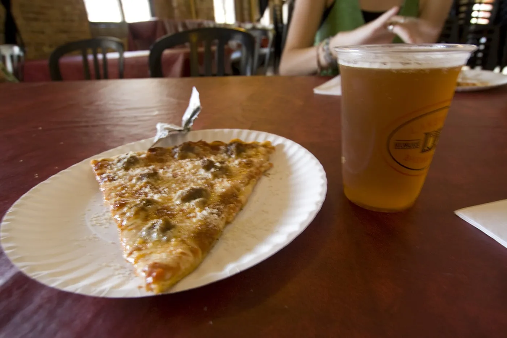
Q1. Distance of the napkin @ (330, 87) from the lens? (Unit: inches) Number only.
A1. 25.0

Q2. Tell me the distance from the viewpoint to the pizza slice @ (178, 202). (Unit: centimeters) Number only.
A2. 31.1

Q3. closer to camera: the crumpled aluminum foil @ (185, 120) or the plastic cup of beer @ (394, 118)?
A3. plastic cup of beer

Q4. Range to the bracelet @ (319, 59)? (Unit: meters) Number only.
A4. 0.765

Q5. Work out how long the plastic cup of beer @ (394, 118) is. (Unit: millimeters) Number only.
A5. 119

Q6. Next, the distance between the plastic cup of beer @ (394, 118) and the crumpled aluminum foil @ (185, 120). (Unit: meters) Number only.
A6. 0.224

